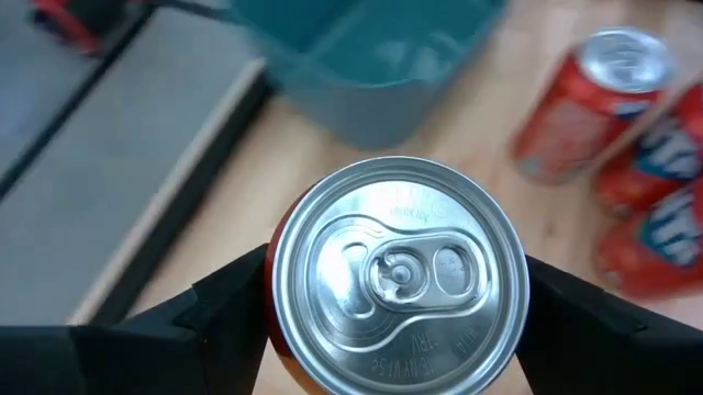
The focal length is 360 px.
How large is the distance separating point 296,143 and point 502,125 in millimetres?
209

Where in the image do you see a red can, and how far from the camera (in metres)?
[399, 269], 0.078 metres

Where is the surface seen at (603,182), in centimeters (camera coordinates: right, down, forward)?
(21.9, -1.6, 31.0)

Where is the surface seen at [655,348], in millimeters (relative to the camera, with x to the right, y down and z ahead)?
(46, 23, 54)

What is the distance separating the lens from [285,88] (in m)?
0.34

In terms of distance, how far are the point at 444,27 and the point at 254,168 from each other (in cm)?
27.1

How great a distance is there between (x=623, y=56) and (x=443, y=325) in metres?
0.25

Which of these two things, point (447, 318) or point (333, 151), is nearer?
point (447, 318)

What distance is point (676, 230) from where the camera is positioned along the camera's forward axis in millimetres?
222

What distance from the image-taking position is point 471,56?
0.35m

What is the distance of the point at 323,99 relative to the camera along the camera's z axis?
0.29 m

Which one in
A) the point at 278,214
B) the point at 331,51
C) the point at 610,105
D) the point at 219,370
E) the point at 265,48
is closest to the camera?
the point at 219,370

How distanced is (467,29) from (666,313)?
1.100ft

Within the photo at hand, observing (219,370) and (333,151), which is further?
(333,151)

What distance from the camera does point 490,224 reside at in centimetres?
8.0

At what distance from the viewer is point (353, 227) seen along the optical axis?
8.1cm

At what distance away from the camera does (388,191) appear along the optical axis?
0.08m

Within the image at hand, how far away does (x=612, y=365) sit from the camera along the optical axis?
2.41 inches
